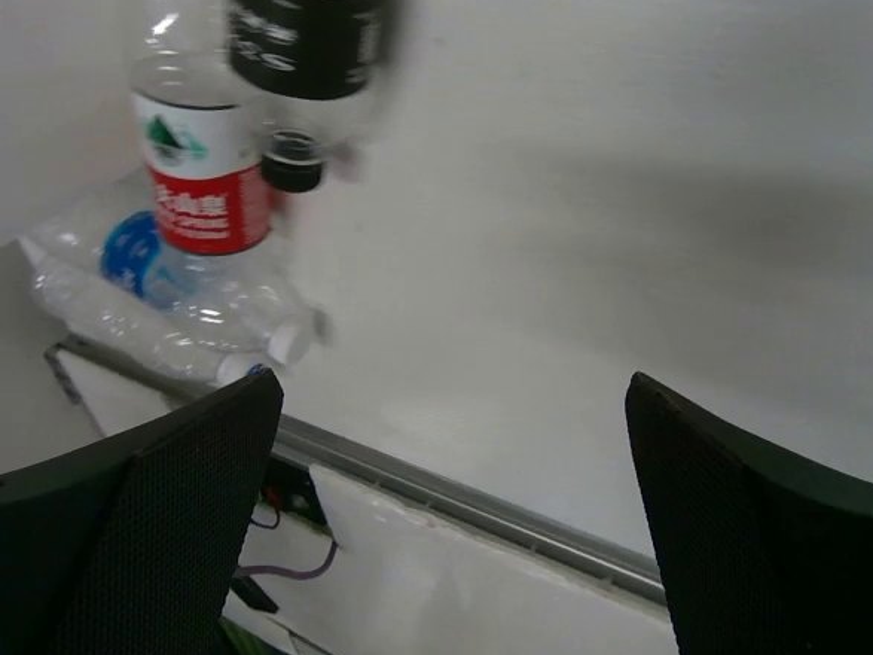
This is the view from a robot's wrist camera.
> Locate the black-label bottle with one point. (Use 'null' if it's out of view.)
313,36
